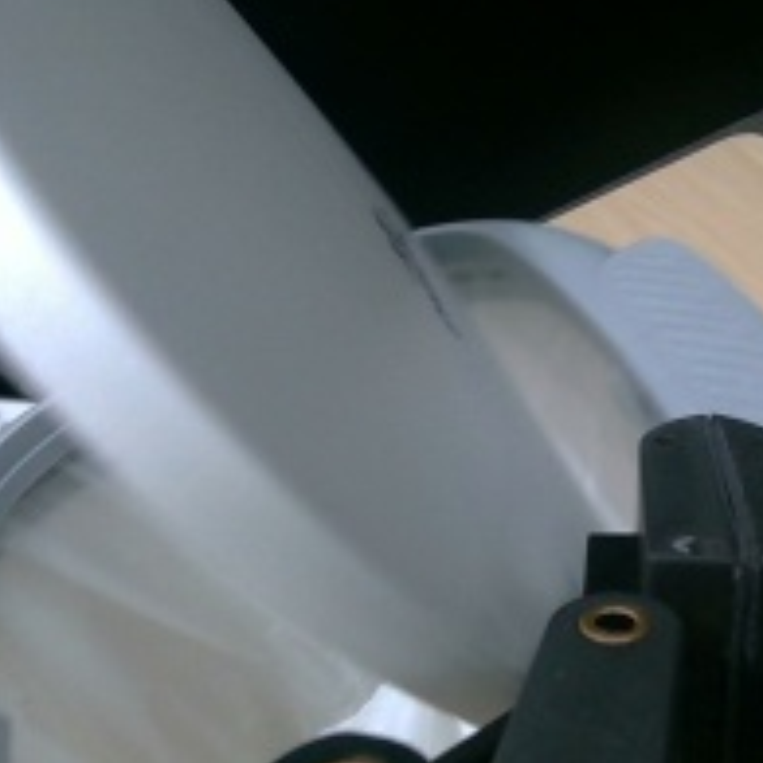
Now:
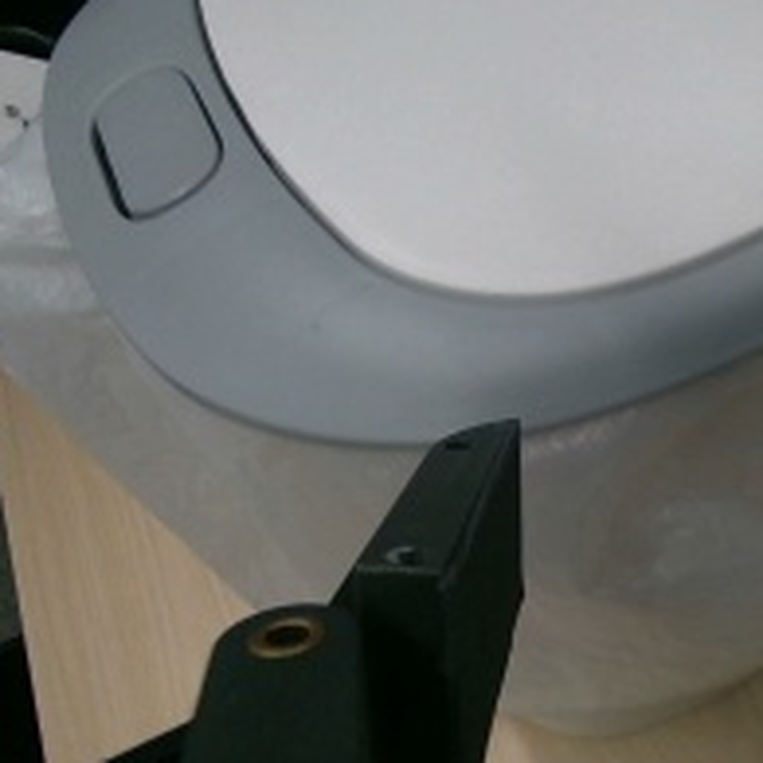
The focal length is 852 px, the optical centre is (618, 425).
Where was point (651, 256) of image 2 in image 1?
out of view
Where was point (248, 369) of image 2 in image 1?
out of view
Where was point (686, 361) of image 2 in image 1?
out of view
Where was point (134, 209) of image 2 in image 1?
moved
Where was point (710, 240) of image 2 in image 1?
out of view
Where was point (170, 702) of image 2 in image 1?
out of view
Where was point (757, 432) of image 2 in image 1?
out of view
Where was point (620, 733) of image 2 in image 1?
out of view
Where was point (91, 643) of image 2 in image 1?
out of view
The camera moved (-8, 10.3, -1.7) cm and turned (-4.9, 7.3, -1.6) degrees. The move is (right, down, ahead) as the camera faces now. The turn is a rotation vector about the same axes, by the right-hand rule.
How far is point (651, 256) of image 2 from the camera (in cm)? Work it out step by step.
Match in image 1: out of view, so can't triangulate
Estimated depth ≈ 12.3 cm
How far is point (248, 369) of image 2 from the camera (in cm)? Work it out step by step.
Match in image 1: out of view, so can't triangulate
Estimated depth ≈ 12.5 cm
